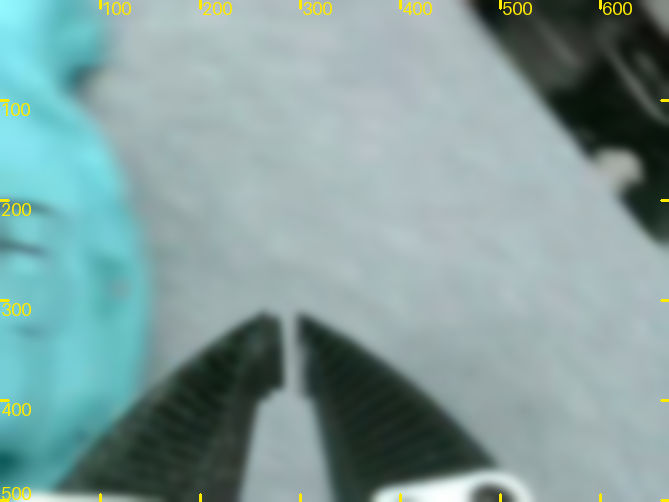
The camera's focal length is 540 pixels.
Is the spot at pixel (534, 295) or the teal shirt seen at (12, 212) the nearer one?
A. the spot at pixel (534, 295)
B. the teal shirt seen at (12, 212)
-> B
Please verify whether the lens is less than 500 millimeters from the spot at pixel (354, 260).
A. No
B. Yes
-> B
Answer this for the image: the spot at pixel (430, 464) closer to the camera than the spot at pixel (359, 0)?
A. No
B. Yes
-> B
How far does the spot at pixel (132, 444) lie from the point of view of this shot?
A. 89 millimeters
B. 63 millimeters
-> A
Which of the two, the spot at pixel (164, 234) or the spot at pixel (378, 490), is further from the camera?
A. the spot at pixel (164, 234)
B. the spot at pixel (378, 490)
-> A
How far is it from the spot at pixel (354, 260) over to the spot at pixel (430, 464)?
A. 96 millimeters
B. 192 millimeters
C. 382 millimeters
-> B
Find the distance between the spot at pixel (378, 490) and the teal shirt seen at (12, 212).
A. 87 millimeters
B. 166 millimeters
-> B
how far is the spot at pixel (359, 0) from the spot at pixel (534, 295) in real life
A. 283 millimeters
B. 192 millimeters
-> B
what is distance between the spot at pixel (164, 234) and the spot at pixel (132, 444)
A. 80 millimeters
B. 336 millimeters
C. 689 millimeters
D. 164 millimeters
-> D
